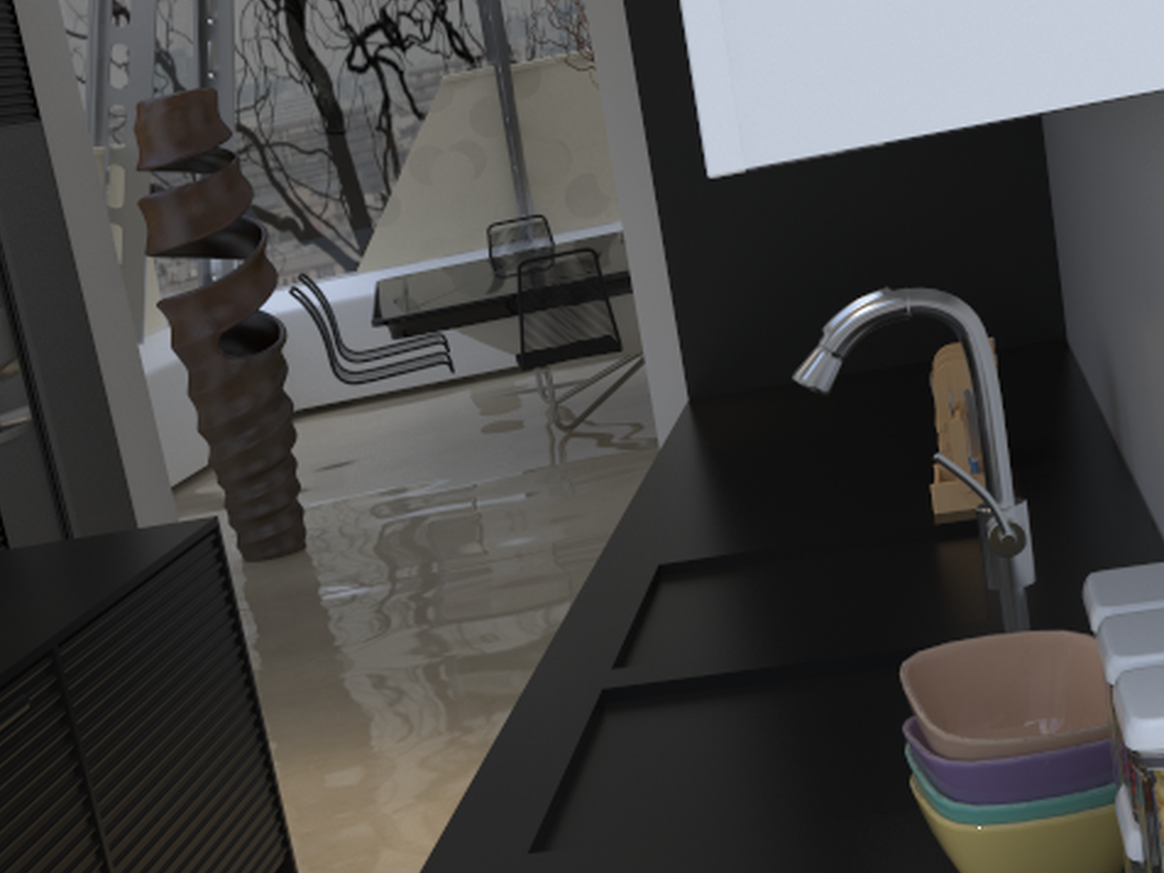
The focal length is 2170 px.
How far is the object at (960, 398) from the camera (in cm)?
353.1
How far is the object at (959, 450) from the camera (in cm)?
331.2
